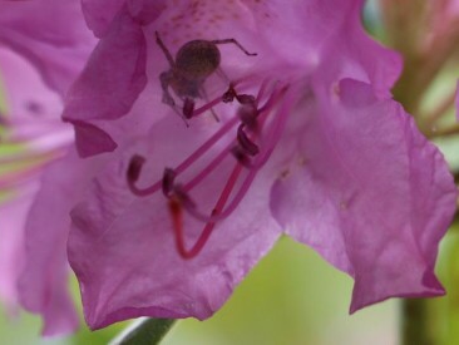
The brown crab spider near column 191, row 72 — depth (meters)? 0.180
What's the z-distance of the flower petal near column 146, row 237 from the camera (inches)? 7.2
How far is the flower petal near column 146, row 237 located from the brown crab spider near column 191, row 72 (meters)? 0.017
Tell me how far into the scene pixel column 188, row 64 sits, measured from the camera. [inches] 7.1
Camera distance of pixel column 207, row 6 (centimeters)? 18.1
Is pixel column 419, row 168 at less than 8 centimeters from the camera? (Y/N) N.
